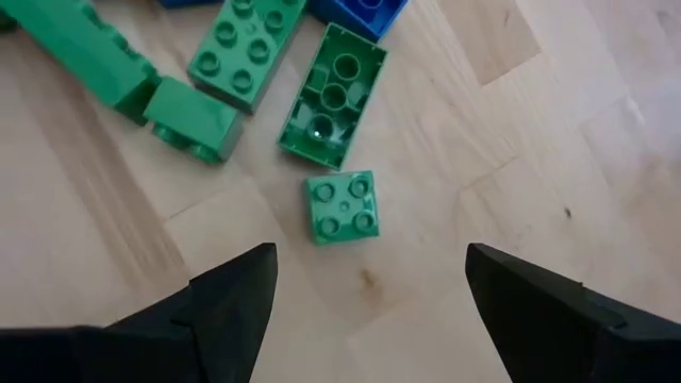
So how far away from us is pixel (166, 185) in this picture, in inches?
Around 6.5in
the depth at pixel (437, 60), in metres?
Around 0.195m
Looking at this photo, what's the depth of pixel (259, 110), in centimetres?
Around 17.4cm
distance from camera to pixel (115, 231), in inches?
Around 6.2in
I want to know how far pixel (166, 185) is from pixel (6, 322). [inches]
Around 3.5in
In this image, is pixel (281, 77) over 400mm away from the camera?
No
